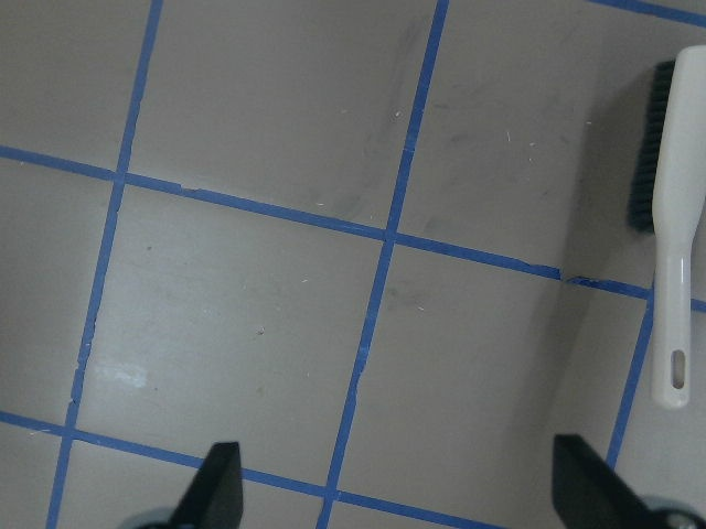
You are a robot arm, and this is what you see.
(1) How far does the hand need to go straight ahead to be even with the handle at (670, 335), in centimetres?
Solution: 21.2 cm
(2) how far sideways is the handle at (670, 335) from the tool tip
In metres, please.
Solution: 0.215 m to the right
